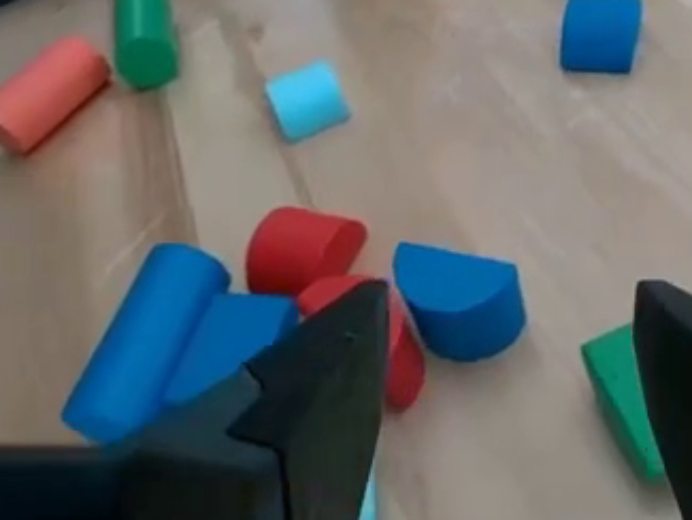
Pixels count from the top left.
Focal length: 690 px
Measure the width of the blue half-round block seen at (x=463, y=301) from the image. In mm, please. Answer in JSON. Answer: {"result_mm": 35}
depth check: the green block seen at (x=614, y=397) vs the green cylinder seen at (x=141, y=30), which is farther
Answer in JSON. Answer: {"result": "green cylinder"}
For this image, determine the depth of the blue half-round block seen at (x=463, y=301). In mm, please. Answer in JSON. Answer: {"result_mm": 197}
